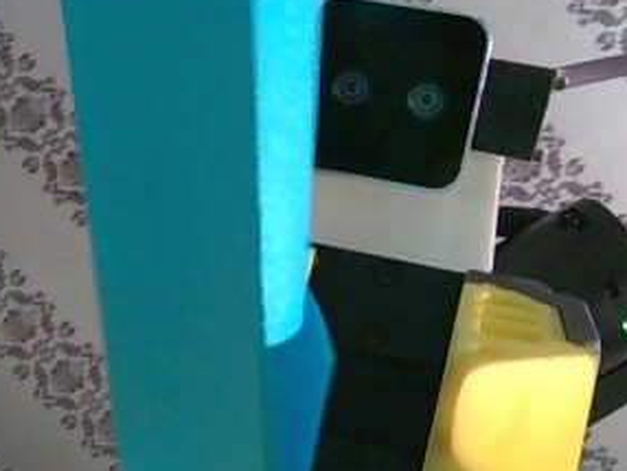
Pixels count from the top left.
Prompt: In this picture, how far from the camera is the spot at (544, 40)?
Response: About 0.689 m

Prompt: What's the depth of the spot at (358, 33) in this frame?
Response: About 0.212 m

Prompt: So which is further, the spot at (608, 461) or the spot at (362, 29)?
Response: The spot at (608, 461)

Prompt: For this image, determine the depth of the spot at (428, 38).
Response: About 0.211 m

